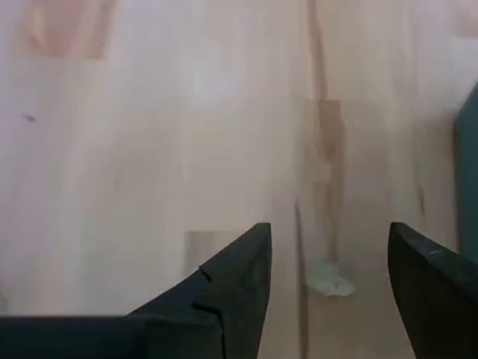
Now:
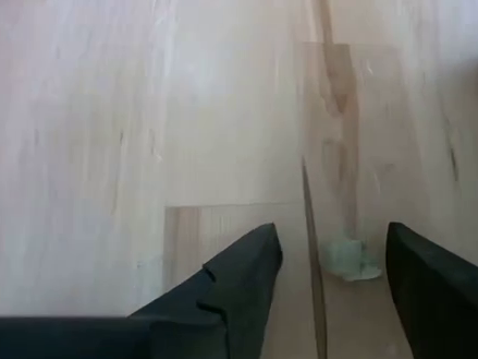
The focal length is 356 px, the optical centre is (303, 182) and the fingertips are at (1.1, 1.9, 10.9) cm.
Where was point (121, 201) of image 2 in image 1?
[152, 222]
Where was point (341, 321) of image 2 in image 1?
[320, 327]
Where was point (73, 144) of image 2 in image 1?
[119, 175]
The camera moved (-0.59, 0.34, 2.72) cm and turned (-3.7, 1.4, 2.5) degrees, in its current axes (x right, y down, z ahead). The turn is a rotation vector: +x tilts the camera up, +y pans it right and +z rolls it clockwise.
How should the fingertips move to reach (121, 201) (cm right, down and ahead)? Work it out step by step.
In image 1: (152, 222)
Lens distortion: small
Corrected for the turn = (152, 222) rotated by (3.7, -1.4, -2.5) degrees = (144, 206)
Disparity in x = 144 - 121 = 23 px
Pixels from centre = 144 - 303 = -159 px
Depth = (focal length · move right - pixels from centre · move ahead) / disparity = (356 · (-0.59) - (-159) · 2.72) / 23 = (-210.04 - (-432.48)) / 23 = 222.44 / 23 = 9.7 cm
Right of the camera = (x - centre x) · depth / focal length = (121 - 303) · 9.7 / 356 = -5.0 cm
Down from the camera = (y - centre y) · depth / focal length = (201 - 182) · 9.7 / 356 = 0.5 cm
From the fingertips = (right, down, depth) - fingertips = (-5.0, 0.5, 9.7) - (1.1, 1.9, 10.9) = (-6.1, -1.4, -1.2) cm
Between the fingers? no
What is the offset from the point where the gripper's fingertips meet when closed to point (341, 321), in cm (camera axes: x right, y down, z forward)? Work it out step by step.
In image 1: (320, 327)
Lens distortion: small
Corrected for the turn = (320, 327) rotated by (3.7, -1.4, -2.5) degrees = (317, 300)
Disparity in x = 317 - 341 = -24 px
Pixels from centre = 317 - 303 = 14 px
Depth = (focal length · move right - pixels from centre · move ahead) / disparity = (356 · (-0.59) - 14 · 2.72) / (-24) = (-210.04 - 38.08) / (-24) = -248.12 / (-24) = 10.3 cm
Right of the camera = (x - centre x) · depth / focal length = (341 - 303) · 10.3 / 356 = 1.1 cm
Down from the camera = (y - centre y) · depth / focal length = (321 - 182) · 10.3 / 356 = 4.0 cm
From the fingertips = (right, down, depth) - fingertips = (1.1, 4.0, 10.3) - (1.1, 1.9, 10.9) = (0.0, 2.1, -0.6) cm
Between the fingers? no
